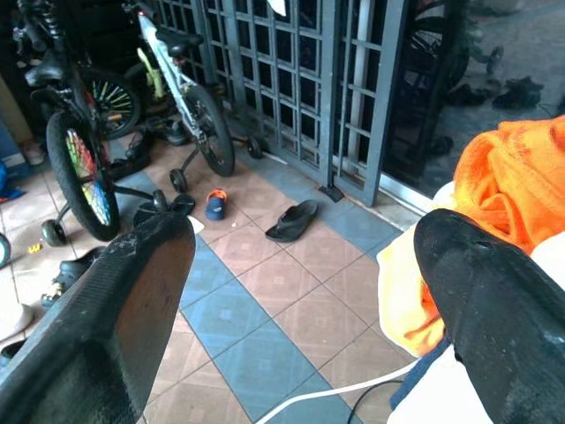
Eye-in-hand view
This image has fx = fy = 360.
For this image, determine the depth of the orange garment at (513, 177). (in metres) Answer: About 0.210 metres
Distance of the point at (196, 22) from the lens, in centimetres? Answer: About 159.2 centimetres
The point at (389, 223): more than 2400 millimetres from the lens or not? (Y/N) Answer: N
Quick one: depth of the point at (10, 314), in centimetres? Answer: About 108.2 centimetres
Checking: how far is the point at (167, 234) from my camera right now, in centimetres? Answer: About 8.3 centimetres
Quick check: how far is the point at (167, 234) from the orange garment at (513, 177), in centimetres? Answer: About 20.6 centimetres
